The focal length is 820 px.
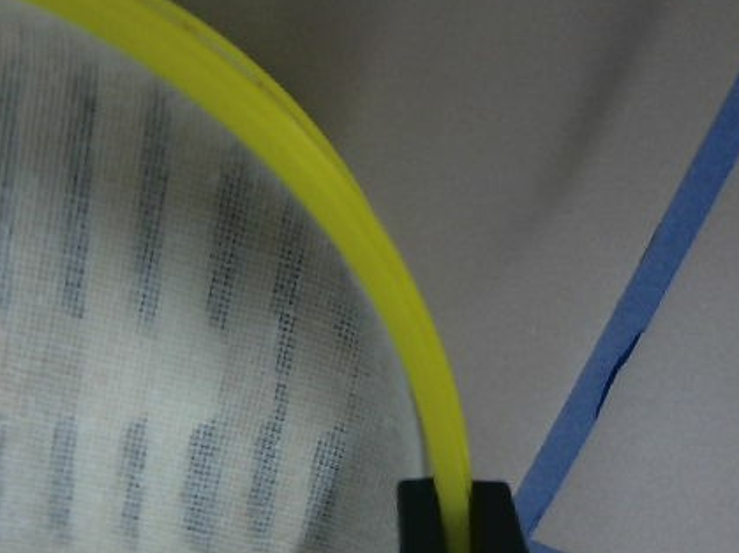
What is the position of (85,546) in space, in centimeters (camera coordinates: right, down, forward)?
(-6.1, 5.9, 18.3)

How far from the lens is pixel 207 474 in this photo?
0.177 meters

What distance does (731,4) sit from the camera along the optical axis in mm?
180

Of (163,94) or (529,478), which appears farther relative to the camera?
(529,478)

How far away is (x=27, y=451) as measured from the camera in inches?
6.97

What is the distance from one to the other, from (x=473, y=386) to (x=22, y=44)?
0.417 ft

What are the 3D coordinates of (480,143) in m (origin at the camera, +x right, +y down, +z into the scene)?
(0.026, -0.031, 0.188)

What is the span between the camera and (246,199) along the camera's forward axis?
0.515ft

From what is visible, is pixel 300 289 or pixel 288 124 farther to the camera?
pixel 300 289

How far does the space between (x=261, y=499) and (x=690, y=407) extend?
0.111 m

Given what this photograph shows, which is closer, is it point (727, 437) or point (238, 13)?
point (238, 13)

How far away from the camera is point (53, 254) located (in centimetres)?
16.4

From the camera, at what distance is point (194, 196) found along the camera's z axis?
0.159 metres

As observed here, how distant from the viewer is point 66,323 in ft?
0.554

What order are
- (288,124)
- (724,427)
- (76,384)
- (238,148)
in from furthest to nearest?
(724,427)
(76,384)
(238,148)
(288,124)

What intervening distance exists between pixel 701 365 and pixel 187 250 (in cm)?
13.0

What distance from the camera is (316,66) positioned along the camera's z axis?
182 mm

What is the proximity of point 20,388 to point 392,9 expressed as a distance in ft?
0.372

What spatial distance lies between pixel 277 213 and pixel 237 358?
33mm

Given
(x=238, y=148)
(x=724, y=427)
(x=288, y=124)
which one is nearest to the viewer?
(x=288, y=124)

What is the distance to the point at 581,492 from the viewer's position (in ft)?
0.706

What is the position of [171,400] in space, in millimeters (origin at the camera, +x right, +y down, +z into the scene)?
(-41, 26, 173)

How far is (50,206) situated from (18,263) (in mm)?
14
